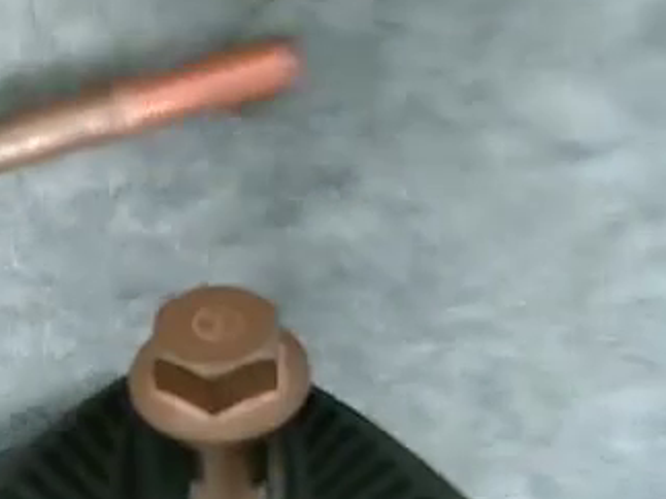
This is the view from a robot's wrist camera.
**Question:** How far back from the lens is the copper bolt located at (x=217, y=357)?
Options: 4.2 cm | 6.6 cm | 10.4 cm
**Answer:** 10.4 cm

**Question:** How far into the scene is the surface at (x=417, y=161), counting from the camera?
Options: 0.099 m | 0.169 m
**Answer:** 0.169 m

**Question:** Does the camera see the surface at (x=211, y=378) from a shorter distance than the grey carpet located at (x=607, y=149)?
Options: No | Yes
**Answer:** Yes

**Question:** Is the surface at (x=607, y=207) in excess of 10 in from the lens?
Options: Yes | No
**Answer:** No

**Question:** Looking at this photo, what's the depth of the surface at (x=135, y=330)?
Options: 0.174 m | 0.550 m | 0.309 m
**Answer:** 0.174 m

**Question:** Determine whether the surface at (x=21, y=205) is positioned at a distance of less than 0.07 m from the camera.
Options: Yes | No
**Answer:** No

